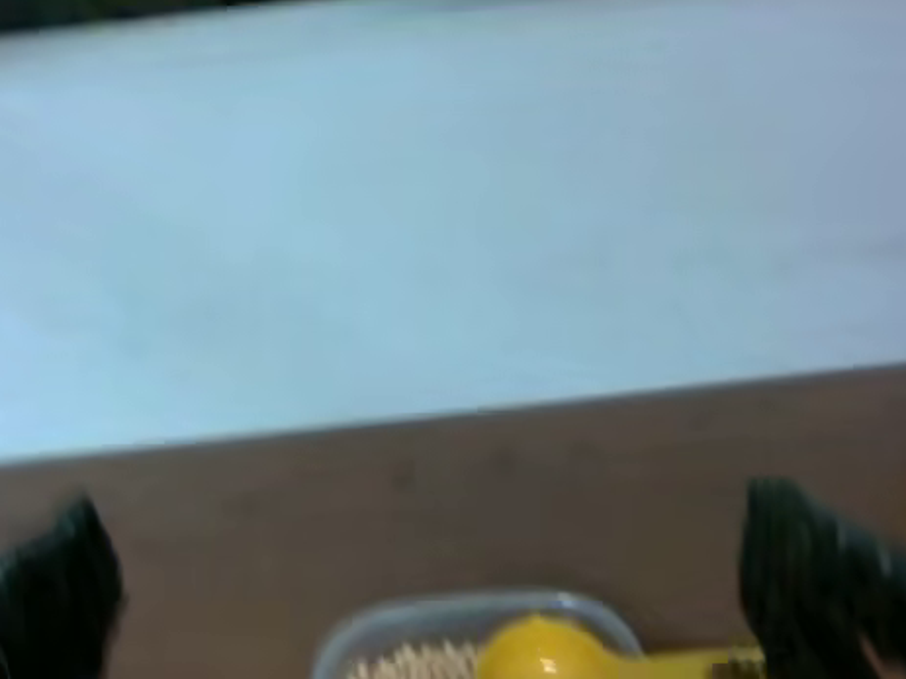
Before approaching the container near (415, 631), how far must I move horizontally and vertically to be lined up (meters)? 0.003 m right and 0.214 m down, roughly.
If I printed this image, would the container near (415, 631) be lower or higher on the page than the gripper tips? In the image, the container near (415, 631) appears lower than the gripper tips.
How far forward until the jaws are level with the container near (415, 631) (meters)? About 0.164 m.
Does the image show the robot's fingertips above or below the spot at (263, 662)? In the image, the robot's fingertips are above the spot at (263, 662).
